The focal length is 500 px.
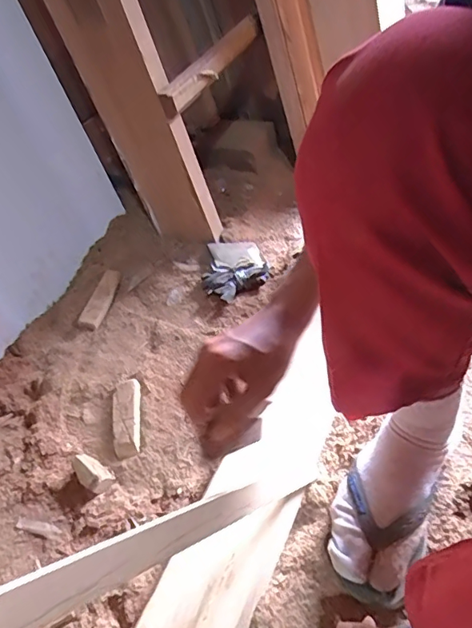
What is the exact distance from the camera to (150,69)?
71.3cm

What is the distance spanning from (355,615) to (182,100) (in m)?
0.706

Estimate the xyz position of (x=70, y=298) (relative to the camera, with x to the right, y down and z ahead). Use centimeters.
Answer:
(-30.0, -2.8, 90.2)

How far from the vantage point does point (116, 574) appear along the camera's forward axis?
0.332 m

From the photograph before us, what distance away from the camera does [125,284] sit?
35.10 inches

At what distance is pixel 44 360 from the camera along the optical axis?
832 millimetres

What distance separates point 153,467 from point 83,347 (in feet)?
0.860

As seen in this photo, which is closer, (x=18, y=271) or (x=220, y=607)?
(x=220, y=607)

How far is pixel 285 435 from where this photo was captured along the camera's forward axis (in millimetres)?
645

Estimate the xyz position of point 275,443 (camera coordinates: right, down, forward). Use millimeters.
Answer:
(51, 165, 636)

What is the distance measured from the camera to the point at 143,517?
0.620 metres

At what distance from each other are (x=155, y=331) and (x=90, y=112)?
50.1cm

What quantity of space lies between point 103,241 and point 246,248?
0.280 metres

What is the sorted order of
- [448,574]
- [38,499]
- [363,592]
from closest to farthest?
1. [448,574]
2. [363,592]
3. [38,499]

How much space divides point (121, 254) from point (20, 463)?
0.425 m

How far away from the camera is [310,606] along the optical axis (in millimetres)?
545

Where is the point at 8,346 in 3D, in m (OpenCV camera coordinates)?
(-0.380, 0.054, 0.829)

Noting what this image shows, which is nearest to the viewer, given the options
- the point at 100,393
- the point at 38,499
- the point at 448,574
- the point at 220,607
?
the point at 448,574

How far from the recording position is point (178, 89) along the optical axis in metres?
0.738

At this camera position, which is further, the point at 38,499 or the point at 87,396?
the point at 87,396

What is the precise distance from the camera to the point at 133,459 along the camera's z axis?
66.7 centimetres

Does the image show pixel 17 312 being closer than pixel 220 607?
No

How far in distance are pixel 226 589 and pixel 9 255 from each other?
603 mm
